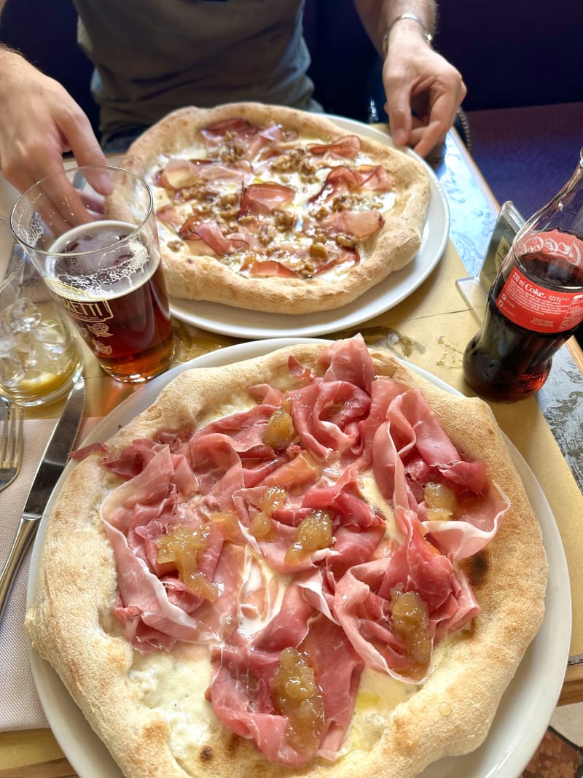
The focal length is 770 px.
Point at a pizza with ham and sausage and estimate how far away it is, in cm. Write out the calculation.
Pixel: (278, 208)
Opposite edges: (121, 163), (420, 231)
Apparent span = sqrt((420 - 121)^2 + (231 - 163)^2) = 307 px
Physical span ≈ 28.0 cm
Distance from the camera = focal length * physical span / apparent span = 770 * 28.0 / 307 = 70.2 cm
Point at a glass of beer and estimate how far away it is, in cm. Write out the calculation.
Pixel: (102, 264)
Opposite edges: (61, 172), (151, 378)
Apparent span = sqrt((151 - 61)^2 + (378 - 172)^2) = 225 px
Physical span ≈ 16.0 cm
Distance from the camera = focal length * physical span / apparent span = 770 * 16.0 / 225 = 54.8 cm
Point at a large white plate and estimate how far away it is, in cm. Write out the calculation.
Pixel: (347, 312)
Opposite edges: (202, 328), (447, 216)
Apparent span = sqrt((447 - 202)^2 + (328 - 216)^2) = 269 px
Physical span ≈ 21.7 cm
Distance from the camera = focal length * physical span / apparent span = 770 * 21.7 / 269 = 62.1 cm
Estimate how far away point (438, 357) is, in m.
0.602
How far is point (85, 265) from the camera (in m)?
0.517
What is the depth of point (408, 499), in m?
0.493
